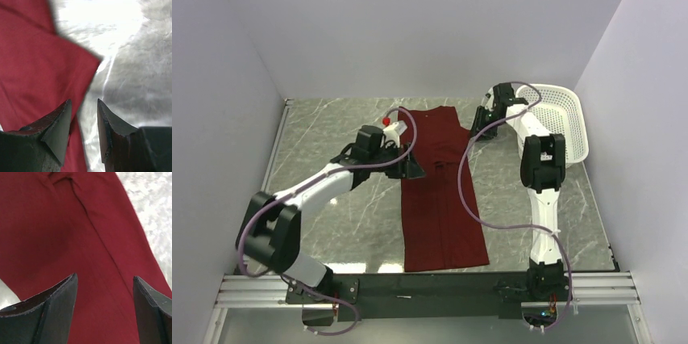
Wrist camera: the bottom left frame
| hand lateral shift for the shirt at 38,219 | Left by 3.6 inches |
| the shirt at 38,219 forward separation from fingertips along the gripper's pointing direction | 3.9 inches |
